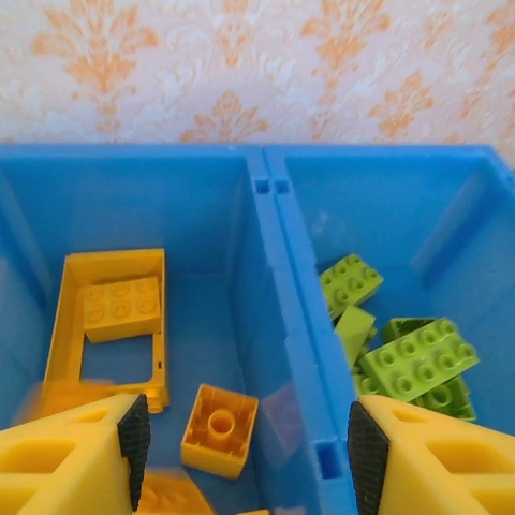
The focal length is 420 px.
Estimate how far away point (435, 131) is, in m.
0.357
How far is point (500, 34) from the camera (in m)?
0.301
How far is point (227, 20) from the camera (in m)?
0.223
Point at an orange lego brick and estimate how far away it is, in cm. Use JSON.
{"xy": [217, 440], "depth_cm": 20.7}
